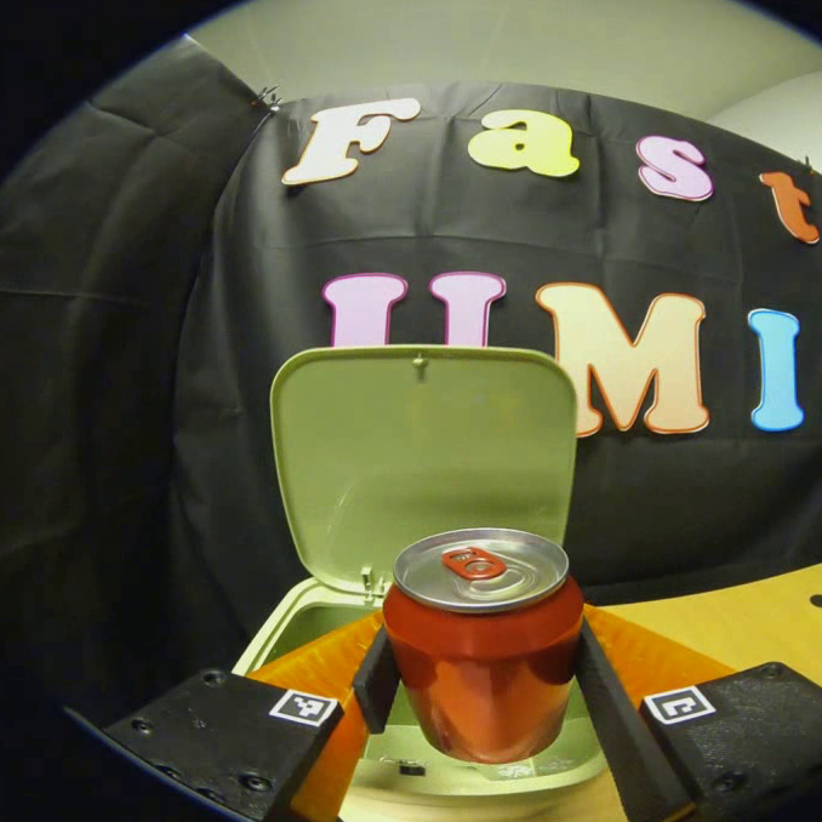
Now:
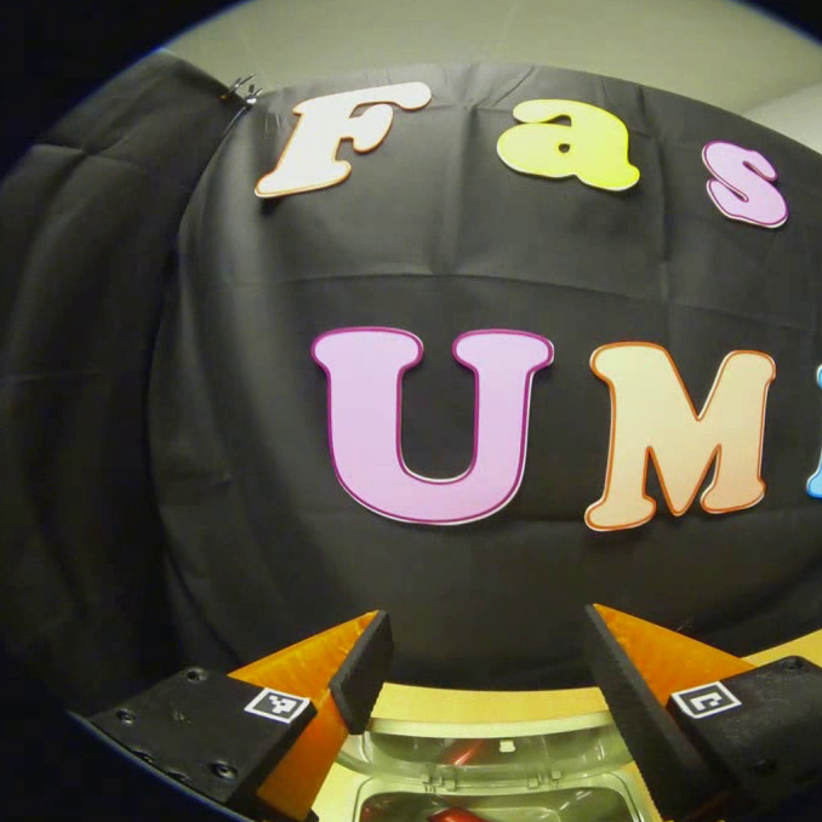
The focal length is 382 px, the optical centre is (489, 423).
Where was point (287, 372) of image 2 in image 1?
[300, 310]
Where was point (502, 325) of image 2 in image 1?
[467, 269]
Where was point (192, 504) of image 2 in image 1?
[203, 429]
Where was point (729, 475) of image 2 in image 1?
[669, 398]
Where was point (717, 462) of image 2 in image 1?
[655, 384]
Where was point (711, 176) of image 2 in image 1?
[643, 163]
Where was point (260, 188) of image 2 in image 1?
[285, 178]
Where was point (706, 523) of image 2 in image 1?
[654, 444]
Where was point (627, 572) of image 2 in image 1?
[585, 487]
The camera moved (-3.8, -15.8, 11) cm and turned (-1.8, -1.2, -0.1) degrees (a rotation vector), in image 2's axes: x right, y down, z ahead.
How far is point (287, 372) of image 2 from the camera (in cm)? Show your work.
Same point in image 1: (300, 310)
Lens distortion: too large to triangulate
Depth: about 45.1 cm
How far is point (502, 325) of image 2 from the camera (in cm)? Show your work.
Same point in image 1: (467, 269)
Lens distortion: too large to triangulate
Depth: about 44.8 cm
